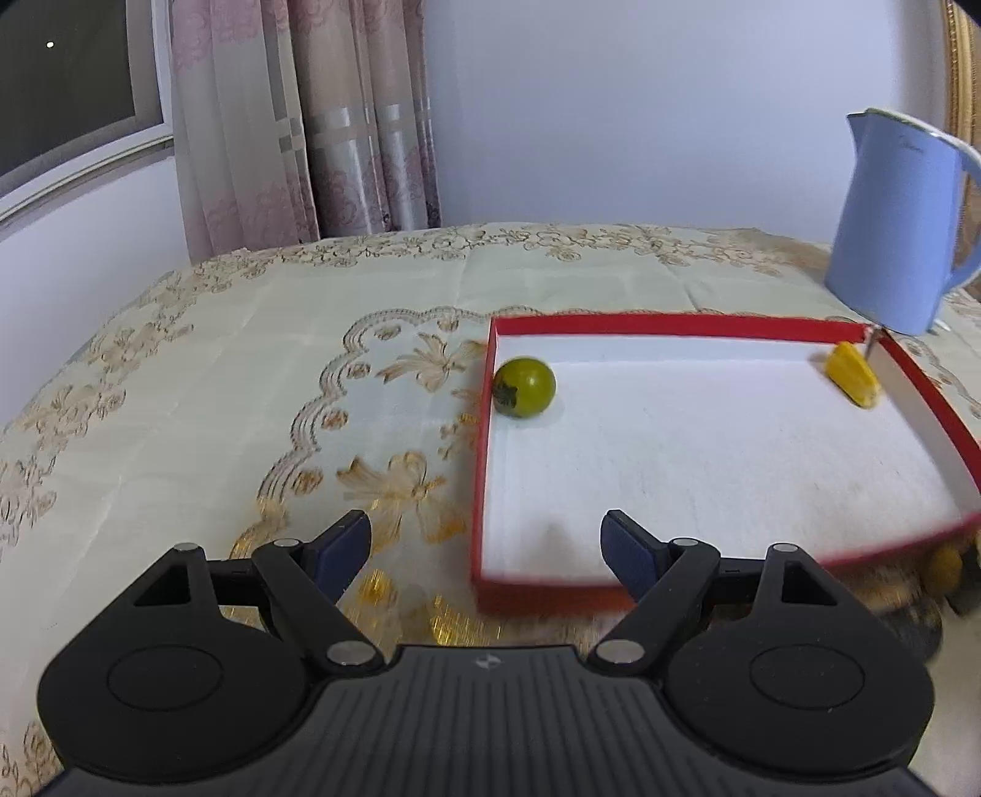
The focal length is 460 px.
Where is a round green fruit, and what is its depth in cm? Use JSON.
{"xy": [525, 387], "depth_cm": 24.8}
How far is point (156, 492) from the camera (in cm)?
23.1
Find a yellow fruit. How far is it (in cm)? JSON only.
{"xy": [853, 374], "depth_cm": 25.0}
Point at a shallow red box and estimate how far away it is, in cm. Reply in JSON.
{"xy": [674, 322], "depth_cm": 29.2}
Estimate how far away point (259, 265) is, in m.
0.517
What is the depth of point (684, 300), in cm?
38.0
